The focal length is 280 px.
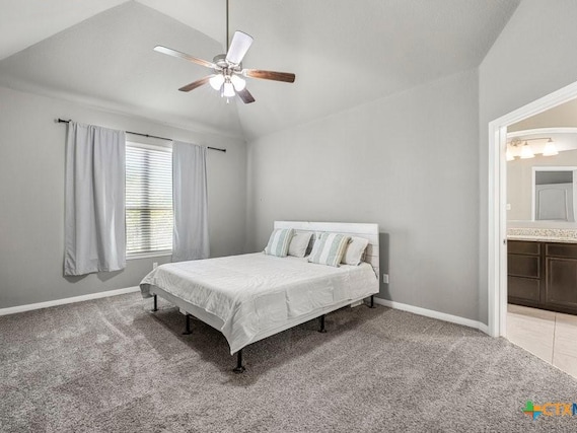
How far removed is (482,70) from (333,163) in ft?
6.83

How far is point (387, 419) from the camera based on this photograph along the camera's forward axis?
1.67 m

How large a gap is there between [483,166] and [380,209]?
1.26 m

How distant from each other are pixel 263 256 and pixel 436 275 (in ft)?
7.69

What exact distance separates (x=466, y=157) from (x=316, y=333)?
8.12 ft

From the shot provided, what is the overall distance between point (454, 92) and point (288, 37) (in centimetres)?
200

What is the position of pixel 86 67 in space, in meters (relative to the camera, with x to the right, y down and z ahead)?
(-2.51, -1.85, 3.56)

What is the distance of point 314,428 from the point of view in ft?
5.28

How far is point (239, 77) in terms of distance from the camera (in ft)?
8.89

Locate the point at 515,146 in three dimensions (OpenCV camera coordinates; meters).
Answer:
(3.30, -1.02, 4.08)

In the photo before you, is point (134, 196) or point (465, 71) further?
point (134, 196)

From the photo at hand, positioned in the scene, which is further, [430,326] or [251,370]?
[430,326]

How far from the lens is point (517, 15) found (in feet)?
7.81

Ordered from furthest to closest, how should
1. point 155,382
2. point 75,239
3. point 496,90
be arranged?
1. point 75,239
2. point 496,90
3. point 155,382

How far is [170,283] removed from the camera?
10.1 ft

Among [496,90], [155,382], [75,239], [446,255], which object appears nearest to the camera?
[155,382]

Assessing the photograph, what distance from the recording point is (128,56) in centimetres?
361

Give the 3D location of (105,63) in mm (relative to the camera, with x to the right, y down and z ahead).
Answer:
(-2296, -1928, 3600)

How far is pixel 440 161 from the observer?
3.26 meters

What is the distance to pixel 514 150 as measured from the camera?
4.10 meters

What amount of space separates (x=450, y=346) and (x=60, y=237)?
4804 millimetres

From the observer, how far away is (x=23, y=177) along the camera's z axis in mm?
3582

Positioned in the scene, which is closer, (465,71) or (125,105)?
(465,71)
